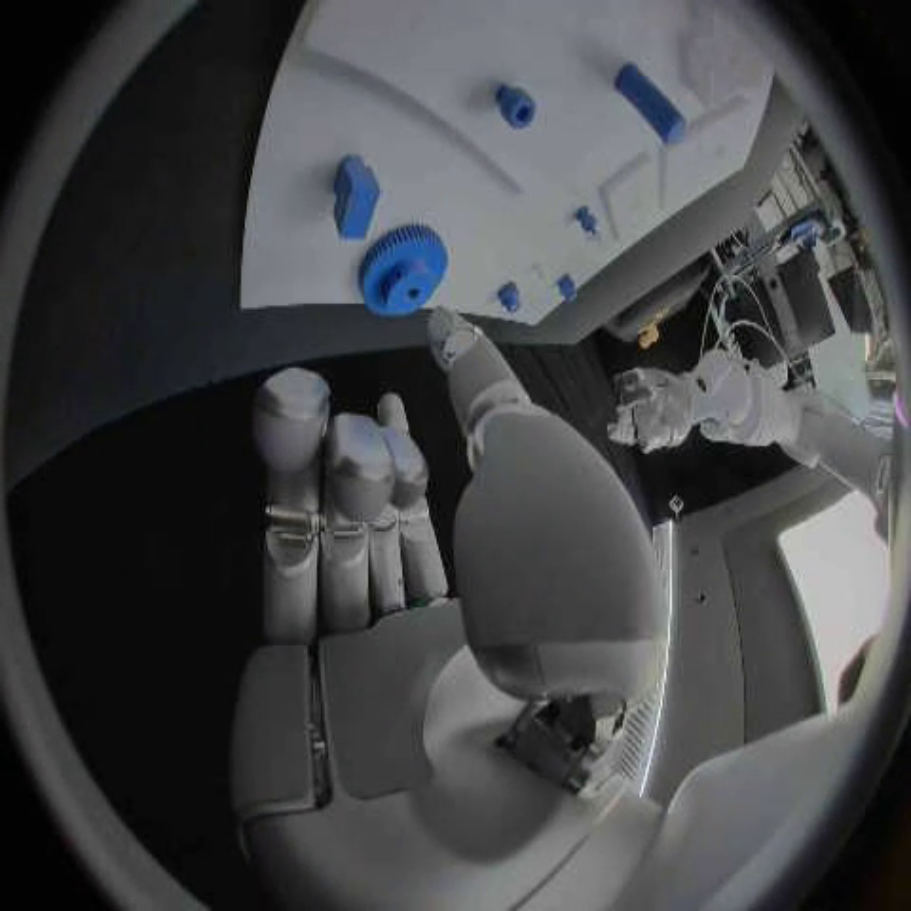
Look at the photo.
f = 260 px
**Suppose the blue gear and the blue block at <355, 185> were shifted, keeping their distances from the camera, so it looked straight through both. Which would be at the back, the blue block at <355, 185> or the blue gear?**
the blue gear

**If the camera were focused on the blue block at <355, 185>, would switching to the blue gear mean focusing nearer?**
no

